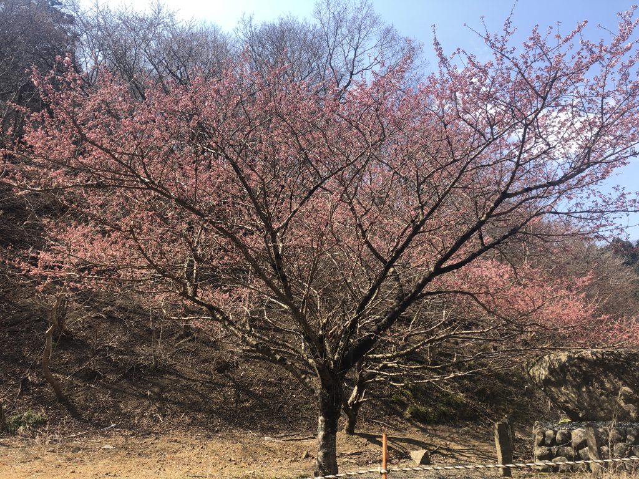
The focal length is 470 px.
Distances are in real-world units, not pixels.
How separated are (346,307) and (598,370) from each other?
3.72m

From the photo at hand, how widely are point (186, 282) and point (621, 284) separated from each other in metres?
16.3

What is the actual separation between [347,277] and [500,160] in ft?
8.73

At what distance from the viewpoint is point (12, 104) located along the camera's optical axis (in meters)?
6.79

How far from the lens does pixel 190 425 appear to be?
7715 mm

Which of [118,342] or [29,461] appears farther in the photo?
[118,342]

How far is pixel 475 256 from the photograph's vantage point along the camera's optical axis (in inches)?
182

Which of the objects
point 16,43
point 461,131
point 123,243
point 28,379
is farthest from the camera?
point 16,43

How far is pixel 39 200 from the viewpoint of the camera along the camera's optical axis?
1098 centimetres

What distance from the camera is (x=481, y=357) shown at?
627 centimetres

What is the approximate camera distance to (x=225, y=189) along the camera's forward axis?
547cm

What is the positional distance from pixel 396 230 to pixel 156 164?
3.06 metres

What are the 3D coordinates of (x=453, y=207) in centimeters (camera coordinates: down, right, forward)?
(-42, 174, 604)

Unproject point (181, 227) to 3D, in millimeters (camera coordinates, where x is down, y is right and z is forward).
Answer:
(-141, -1594, 5402)

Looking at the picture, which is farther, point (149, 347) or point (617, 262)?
point (617, 262)

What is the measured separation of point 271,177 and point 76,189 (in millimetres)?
2991

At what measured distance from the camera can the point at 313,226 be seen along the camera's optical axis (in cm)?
533

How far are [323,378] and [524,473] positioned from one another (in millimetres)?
3345

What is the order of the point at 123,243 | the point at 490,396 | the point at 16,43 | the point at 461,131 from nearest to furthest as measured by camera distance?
the point at 461,131 < the point at 123,243 < the point at 490,396 < the point at 16,43

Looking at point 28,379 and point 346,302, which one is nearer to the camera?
point 346,302

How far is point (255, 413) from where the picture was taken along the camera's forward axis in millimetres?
8398

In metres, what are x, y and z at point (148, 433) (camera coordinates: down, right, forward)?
(3.02, -2.66, 7.27)

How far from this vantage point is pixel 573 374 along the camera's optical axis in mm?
6680
